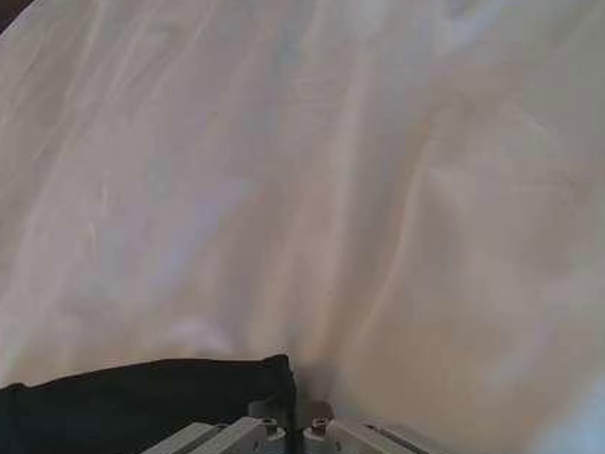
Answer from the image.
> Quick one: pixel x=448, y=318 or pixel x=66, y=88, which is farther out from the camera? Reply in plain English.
Between pixel x=66, y=88 and pixel x=448, y=318, the object deeper in the scene is pixel x=66, y=88.
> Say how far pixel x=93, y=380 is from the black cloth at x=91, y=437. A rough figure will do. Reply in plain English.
Measured in 3D, the distance from pixel x=93, y=380 to the black cloth at x=91, y=437 is 3cm.
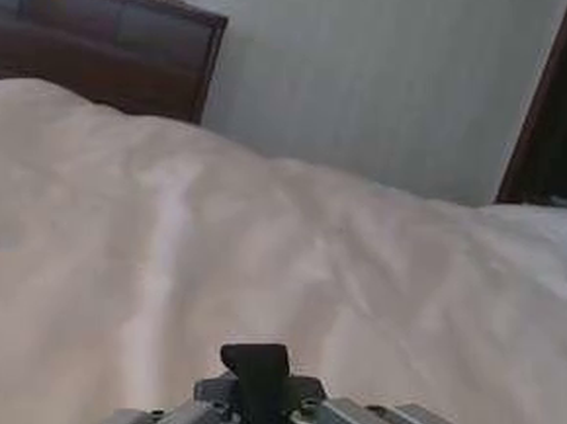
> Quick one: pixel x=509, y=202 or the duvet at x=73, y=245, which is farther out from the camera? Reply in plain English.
Between the duvet at x=73, y=245 and pixel x=509, y=202, the object deeper in the scene is pixel x=509, y=202.
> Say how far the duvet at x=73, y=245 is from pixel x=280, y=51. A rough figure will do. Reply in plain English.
Measured in 3D, the distance from the duvet at x=73, y=245 to pixel x=280, y=51 is 296cm.
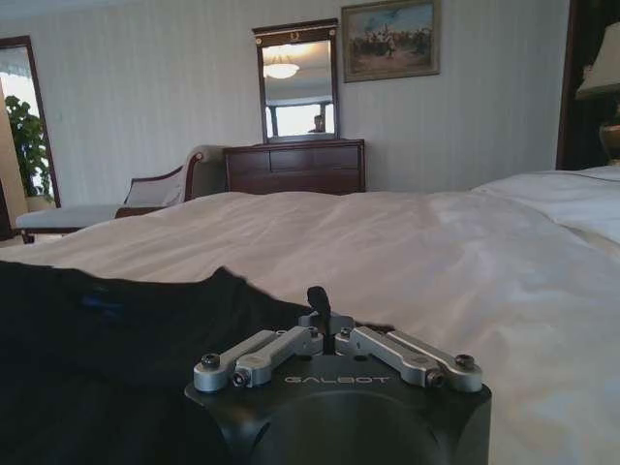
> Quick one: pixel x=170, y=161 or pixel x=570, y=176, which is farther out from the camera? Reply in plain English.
Between pixel x=570, y=176 and pixel x=170, y=161, the object deeper in the scene is pixel x=170, y=161.
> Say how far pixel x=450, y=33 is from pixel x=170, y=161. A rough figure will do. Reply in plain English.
Measured in 3D, the distance from pixel x=450, y=33 to pixel x=170, y=161 is 276cm.
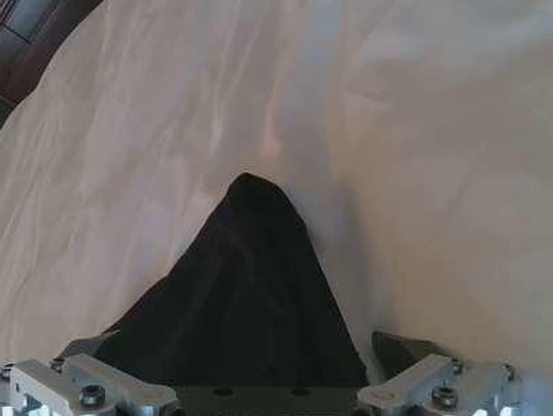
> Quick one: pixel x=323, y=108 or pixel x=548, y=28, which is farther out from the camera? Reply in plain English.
Between pixel x=548, y=28 and pixel x=323, y=108, the object deeper in the scene is pixel x=323, y=108.
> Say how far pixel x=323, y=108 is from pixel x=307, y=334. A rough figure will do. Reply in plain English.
Measured in 3D, the distance from pixel x=323, y=108 to pixel x=307, y=334 is 14cm.
